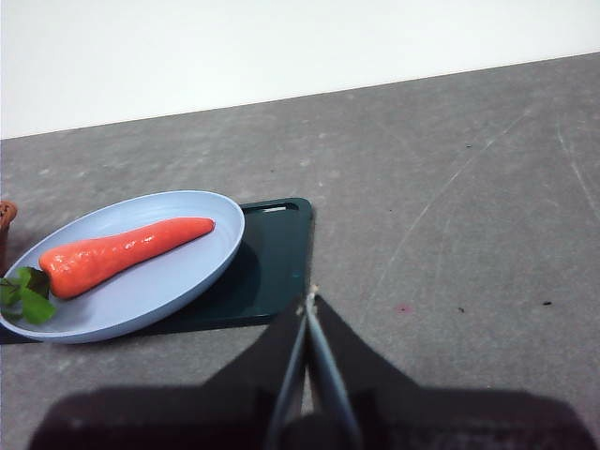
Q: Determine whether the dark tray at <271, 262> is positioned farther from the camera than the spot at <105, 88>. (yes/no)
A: No
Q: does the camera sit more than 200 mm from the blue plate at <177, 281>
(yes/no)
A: Yes
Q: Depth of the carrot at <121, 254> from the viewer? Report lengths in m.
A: Roughly 0.35 m
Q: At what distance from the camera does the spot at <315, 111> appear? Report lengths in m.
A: Roughly 0.66 m
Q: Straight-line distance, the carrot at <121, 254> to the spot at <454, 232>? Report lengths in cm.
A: Roughly 27 cm
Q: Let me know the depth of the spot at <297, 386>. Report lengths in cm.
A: Roughly 10 cm
